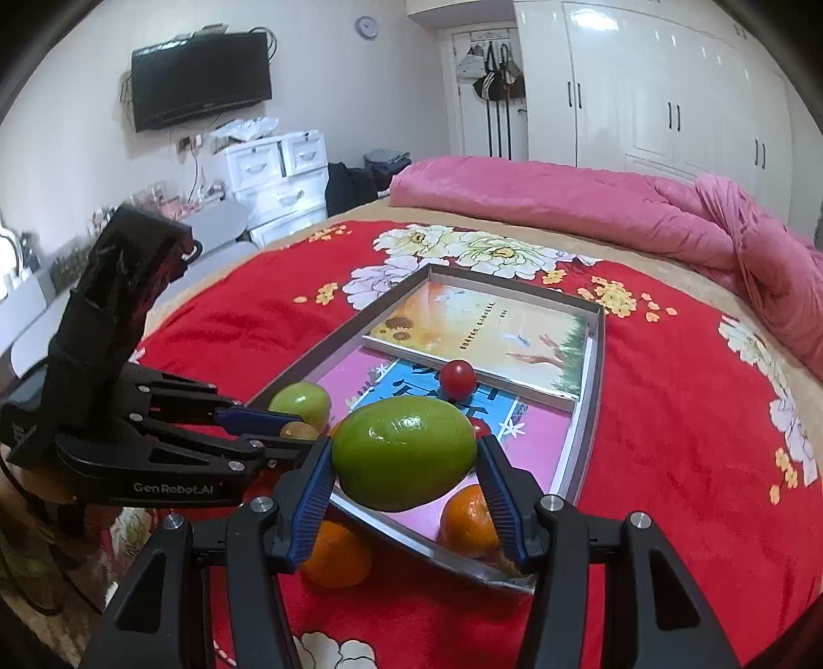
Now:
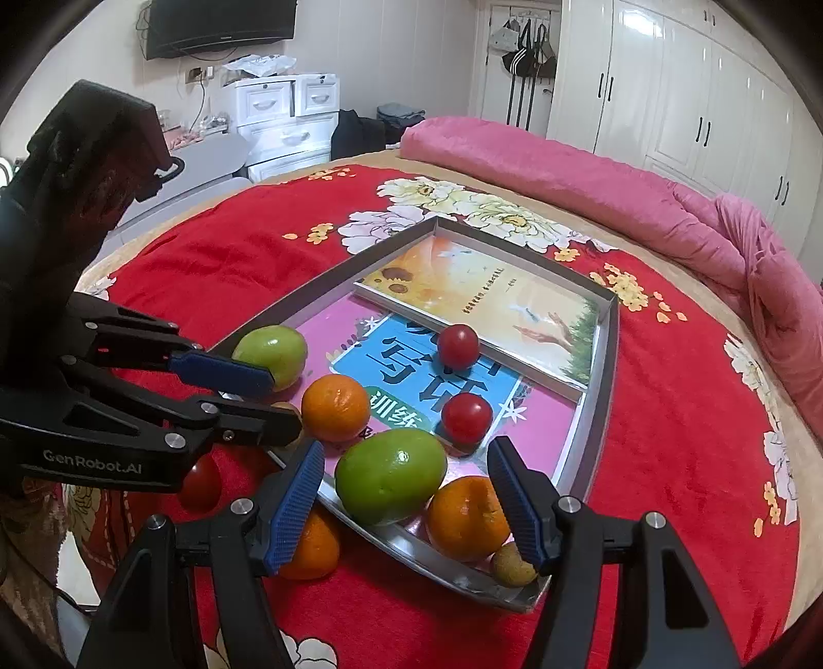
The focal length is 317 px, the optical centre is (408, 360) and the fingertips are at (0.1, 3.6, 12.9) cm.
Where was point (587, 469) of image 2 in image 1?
[579, 468]
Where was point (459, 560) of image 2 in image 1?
[471, 557]
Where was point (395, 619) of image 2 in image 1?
[423, 616]
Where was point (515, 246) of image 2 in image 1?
[504, 279]
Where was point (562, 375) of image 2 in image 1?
[554, 390]
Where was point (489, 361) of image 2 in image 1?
[488, 387]
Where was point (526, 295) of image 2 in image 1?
[517, 323]
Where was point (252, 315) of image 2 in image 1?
[276, 374]
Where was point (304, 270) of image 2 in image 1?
[317, 330]
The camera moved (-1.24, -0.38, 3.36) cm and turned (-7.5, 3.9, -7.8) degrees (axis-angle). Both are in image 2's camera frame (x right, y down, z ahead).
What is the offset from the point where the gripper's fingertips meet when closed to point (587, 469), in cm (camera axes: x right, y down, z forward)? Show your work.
In image 1: (579, 468)
Lens distortion: too large to triangulate
Estimated depth ≈ 14.4 cm
Right of the camera ≈ 9.7 cm
Down from the camera ≈ 5.9 cm
Offset = (right, down, depth) − fingertips = (9.7, 5.9, 14.4) − (0.1, 3.6, 12.9) = (9.6, 2.3, 1.5) cm
Would the fingertips close on that exact spot? no
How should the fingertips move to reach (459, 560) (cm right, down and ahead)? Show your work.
In image 1: (471, 557)
Lens distortion: large, but it mostly cancels out here
With the camera's turn undone = (471, 557) rotated by (7.5, -3.9, 7.8) degrees = (423, 507)
Shift in y = 507 − 560 = -53 px
Pixels from centre = 507 − 360 = 147 px
Depth = (focal length × move down − pixels from centre × move ahead) ÷ shift = (317 × (-0.38) − 147 × 3.36) ÷ (-53) = (-120.46 − 493.92) ÷ (-53) = -614.38 ÷ (-53) = 11.6 cm
Right of the camera ≈ 2.2 cm
Down from the camera ≈ 8.6 cm
Offset = (right, down, depth) − fingertips = (2.2, 8.6, 11.6) − (0.1, 3.6, 12.9) = (2.1, 5.0, -1.3) cm
Would the fingertips close on that exact spot? no
